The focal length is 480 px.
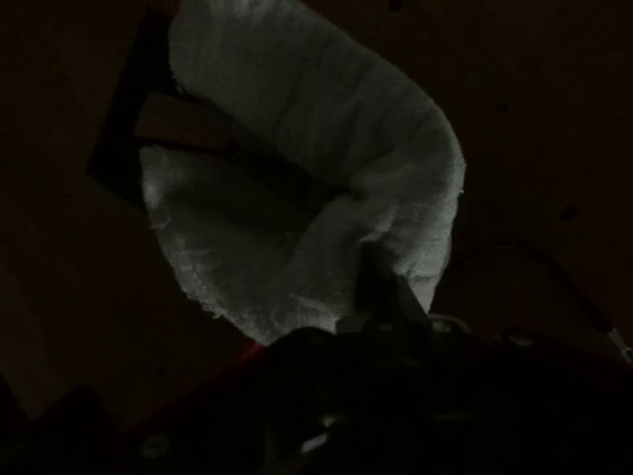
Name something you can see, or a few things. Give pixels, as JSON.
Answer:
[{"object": "thin cable", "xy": [572, 289]}, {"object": "towel", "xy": [400, 191]}]

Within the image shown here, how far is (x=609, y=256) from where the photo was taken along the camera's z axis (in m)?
0.27

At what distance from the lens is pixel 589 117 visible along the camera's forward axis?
270 mm

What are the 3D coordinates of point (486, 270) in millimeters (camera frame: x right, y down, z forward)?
(102, 20, 295)

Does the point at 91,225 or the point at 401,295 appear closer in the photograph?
the point at 401,295

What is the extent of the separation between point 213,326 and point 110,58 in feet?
0.72

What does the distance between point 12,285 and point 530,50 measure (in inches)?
17.31

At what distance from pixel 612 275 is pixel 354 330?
0.21 meters

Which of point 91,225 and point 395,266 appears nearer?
point 395,266

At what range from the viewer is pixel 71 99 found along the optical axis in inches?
14.90

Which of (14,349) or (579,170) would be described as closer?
(579,170)

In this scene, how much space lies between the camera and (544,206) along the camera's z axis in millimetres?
282

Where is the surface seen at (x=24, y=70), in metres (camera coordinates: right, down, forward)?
(-0.241, -0.138, 0.391)

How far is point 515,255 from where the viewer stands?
11.39 inches

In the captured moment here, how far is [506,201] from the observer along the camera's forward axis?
288 millimetres

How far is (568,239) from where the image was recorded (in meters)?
0.28

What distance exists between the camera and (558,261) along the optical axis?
0.28m

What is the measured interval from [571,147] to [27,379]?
461mm
